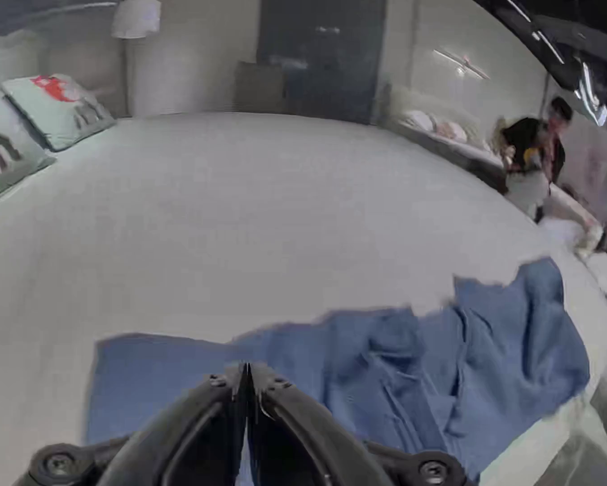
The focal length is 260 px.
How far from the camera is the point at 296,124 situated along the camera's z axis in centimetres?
98.0

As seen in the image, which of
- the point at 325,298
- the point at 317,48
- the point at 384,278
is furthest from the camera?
the point at 317,48

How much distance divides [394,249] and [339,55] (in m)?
2.977

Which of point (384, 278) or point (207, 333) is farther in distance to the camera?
point (384, 278)

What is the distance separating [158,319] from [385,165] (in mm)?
636

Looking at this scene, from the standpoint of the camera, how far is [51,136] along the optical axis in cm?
48.6

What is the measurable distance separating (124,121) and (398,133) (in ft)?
8.743

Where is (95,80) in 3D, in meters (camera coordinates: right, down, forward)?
(-1.547, -1.359, 1.277)

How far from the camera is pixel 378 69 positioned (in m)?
2.560

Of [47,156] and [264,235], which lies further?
[47,156]

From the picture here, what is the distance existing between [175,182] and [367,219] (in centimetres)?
29.8

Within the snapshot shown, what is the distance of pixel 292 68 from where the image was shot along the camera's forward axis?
7.760ft

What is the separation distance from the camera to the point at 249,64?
163.5cm

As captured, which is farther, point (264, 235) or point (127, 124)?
point (127, 124)

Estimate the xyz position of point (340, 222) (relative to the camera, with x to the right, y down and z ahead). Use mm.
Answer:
(49, -27, 334)

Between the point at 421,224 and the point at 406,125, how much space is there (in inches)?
104.90

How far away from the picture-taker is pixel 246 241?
263mm

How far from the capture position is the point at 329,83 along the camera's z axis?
2561 mm

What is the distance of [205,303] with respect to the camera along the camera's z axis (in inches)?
7.33

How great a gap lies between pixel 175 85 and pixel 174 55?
0.325 metres

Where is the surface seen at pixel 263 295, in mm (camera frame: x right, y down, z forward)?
(-33, 43, 206)

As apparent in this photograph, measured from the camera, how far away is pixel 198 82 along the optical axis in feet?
6.997

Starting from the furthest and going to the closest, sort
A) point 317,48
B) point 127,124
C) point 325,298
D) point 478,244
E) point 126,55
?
point 317,48 > point 126,55 > point 127,124 > point 478,244 > point 325,298
